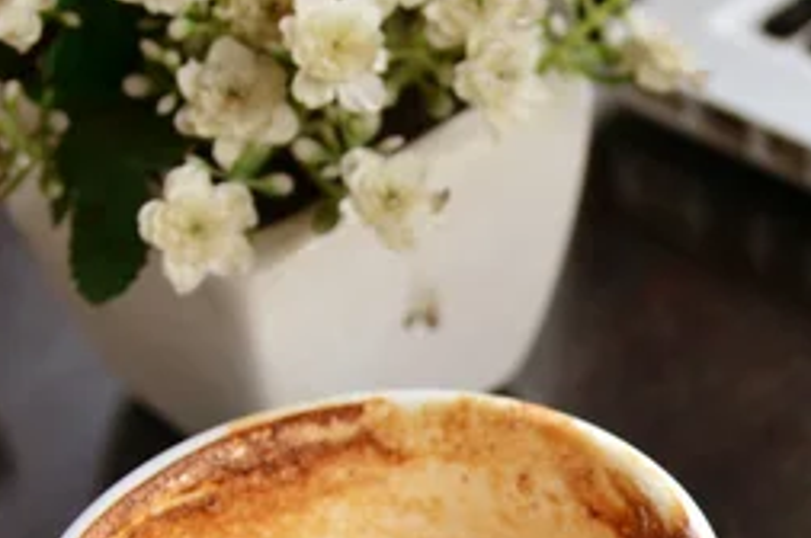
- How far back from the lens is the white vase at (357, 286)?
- approximately 0.467m
